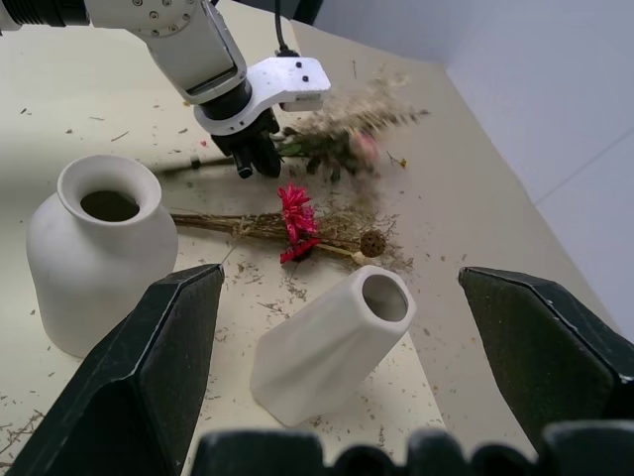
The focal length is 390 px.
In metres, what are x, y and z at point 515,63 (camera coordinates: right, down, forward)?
(0.365, -0.313, 0.694)

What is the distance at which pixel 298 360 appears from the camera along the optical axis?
0.26 meters

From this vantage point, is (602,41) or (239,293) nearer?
(239,293)

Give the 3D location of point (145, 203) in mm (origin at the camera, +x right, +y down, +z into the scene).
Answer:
(-89, -18, 205)

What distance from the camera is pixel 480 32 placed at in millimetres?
755

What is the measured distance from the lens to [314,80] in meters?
0.36

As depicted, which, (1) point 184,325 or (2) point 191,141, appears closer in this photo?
(1) point 184,325

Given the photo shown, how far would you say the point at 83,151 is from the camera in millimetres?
362

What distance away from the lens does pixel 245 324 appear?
1.113 feet

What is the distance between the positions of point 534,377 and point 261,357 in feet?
0.81

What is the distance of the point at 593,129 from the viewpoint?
1.910ft

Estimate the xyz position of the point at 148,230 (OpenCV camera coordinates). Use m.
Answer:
(-0.087, -0.004, 0.205)

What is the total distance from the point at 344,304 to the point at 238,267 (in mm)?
172

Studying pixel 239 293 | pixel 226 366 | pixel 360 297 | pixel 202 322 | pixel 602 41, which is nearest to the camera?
pixel 202 322

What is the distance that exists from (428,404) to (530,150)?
0.50m

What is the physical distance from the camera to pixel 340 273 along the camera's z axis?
1.377ft

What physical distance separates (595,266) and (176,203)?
598mm

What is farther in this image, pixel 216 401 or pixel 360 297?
pixel 216 401

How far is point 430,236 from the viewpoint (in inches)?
20.83

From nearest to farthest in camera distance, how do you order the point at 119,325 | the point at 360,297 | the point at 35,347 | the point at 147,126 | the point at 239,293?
1. the point at 119,325
2. the point at 360,297
3. the point at 35,347
4. the point at 239,293
5. the point at 147,126

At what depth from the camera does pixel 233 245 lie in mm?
379

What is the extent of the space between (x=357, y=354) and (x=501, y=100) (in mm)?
666

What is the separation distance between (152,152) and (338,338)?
0.29 metres
